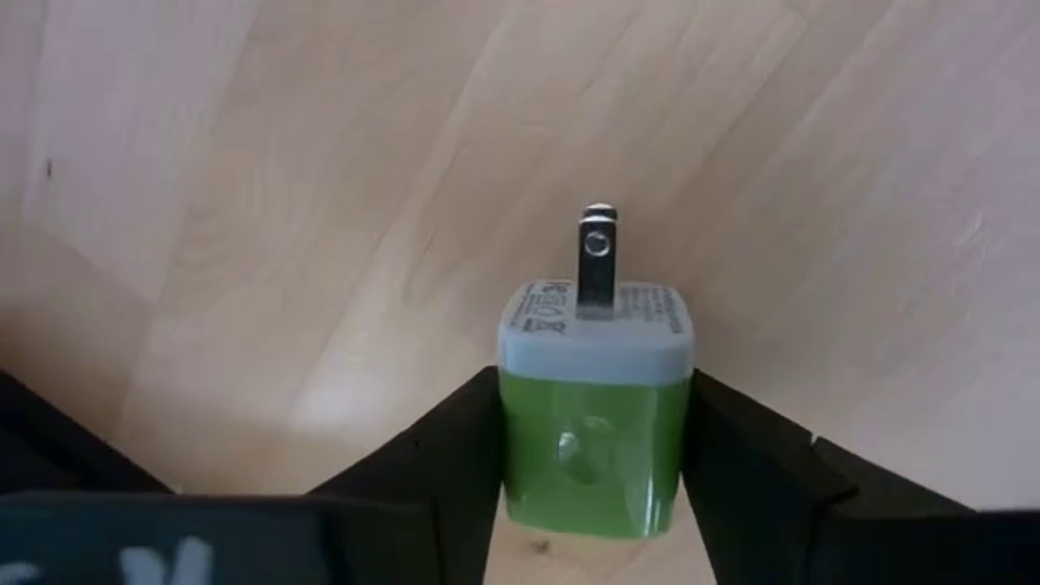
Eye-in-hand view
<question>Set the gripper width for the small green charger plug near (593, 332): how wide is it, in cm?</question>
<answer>Approximately 3.0 centimeters</answer>
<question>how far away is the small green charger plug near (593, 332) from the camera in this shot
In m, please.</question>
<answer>Approximately 0.082 meters</answer>
